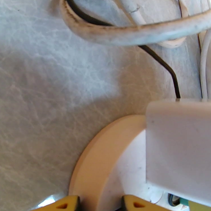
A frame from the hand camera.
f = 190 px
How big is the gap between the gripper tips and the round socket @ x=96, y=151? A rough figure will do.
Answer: I estimate 23 millimeters.
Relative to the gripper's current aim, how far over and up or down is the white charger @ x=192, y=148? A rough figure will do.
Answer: Shift 49 millimeters to the right and 31 millimeters up.
